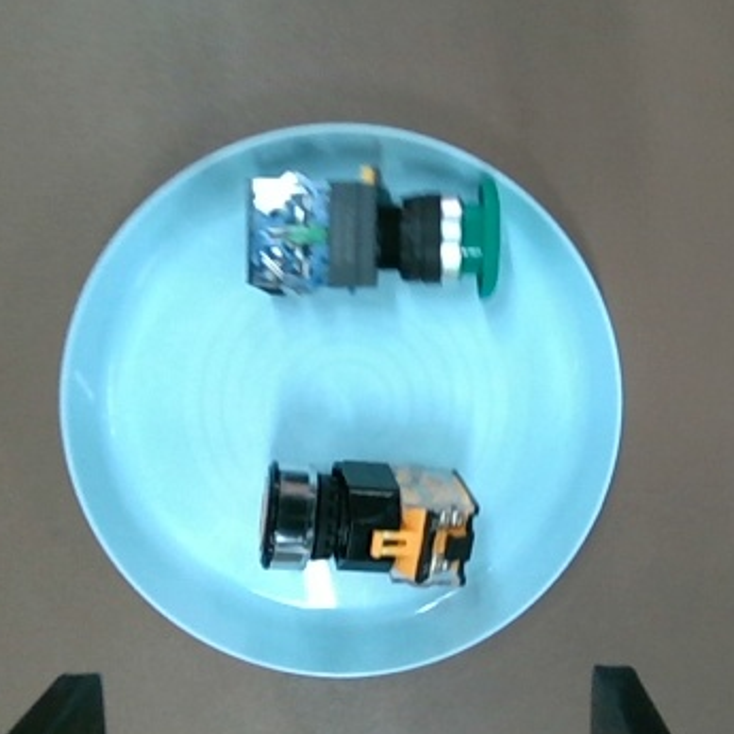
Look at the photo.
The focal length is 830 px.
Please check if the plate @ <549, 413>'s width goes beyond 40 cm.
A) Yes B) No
B
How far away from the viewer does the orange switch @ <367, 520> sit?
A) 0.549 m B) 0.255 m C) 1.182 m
B
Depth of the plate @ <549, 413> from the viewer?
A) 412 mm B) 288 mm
B
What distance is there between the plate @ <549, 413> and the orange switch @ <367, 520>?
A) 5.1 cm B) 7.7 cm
B
